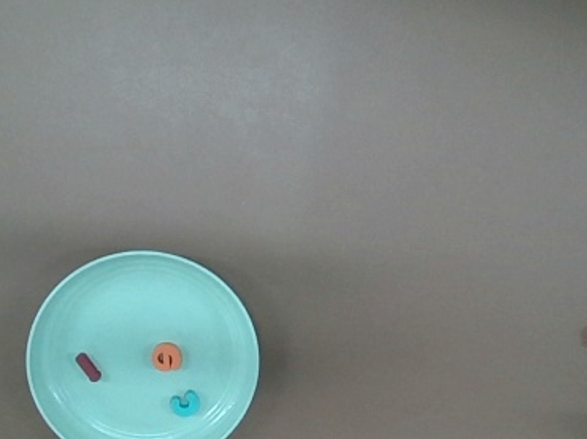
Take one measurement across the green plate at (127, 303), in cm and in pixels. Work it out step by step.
True size ≈ 19.6 cm
Edges: (27, 360), (257, 360)
Size in pixels = 257 − 27 = 230 px
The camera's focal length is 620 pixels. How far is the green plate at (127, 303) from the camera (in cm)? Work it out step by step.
Depth = focal length × true size ÷ size in pixels = 620 × 19.6 ÷ 230 = 52.8 cm
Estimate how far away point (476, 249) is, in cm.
56.5
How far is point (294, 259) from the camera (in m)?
0.551
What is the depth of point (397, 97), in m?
0.533
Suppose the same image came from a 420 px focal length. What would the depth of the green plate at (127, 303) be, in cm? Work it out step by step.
Depth = focal length × true size ÷ size in pixels = 420 × 19.6 ÷ 230 = 35.8 cm
